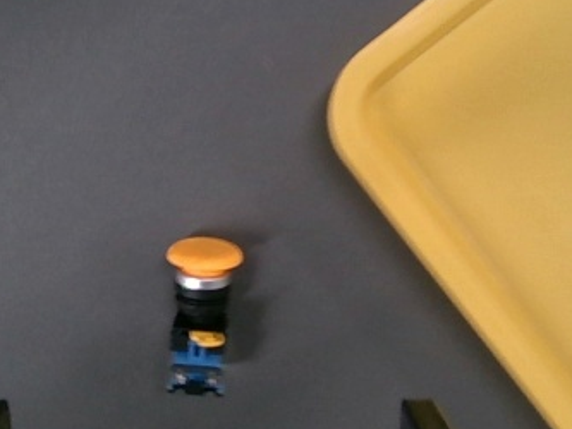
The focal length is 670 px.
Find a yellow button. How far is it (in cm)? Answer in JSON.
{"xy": [203, 256], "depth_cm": 34.1}
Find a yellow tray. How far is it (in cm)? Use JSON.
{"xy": [562, 127], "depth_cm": 34.3}
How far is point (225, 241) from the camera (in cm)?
36.5
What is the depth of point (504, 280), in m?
0.36
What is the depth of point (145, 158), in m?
0.36
